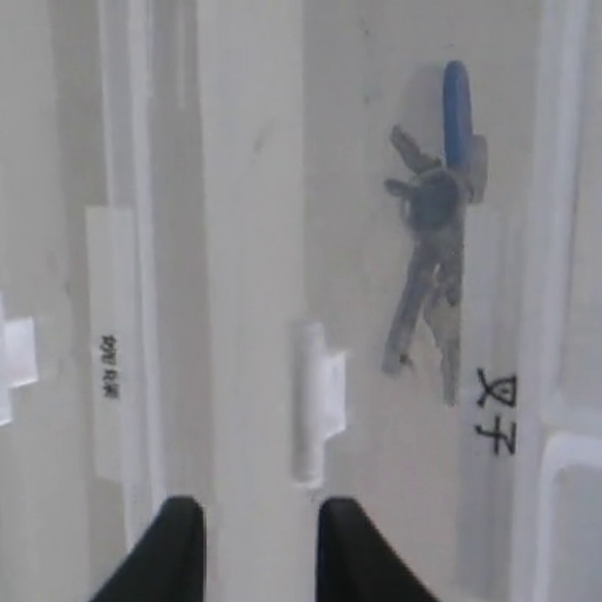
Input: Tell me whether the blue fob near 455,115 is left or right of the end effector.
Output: right
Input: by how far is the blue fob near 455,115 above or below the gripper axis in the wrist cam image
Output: up: 60 mm
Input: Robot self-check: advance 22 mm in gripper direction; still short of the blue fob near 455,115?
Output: yes
